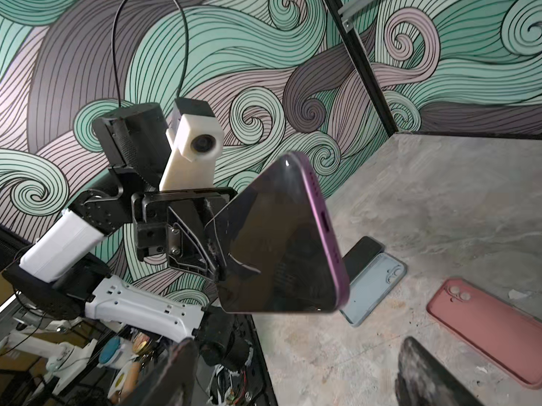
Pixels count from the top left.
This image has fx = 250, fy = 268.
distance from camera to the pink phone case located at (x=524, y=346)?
That's 31.1 centimetres.
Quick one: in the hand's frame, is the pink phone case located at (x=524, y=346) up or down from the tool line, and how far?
It's 19.7 centimetres down.
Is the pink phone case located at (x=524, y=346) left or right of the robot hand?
The answer is right.
